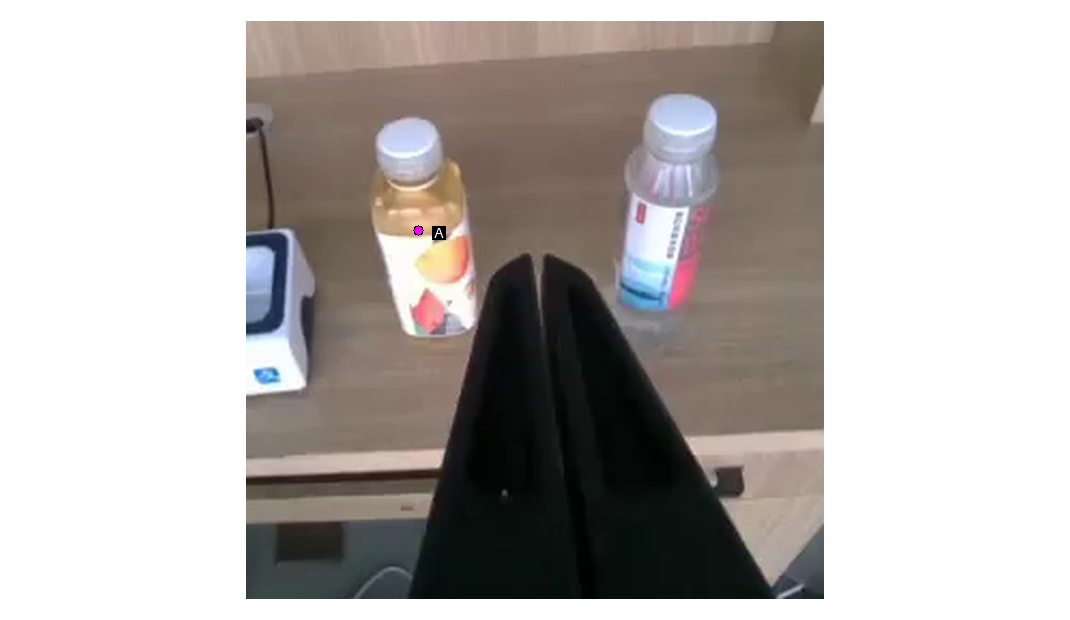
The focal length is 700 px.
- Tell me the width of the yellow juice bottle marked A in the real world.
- 60 millimeters
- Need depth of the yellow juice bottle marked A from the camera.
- 444 millimeters
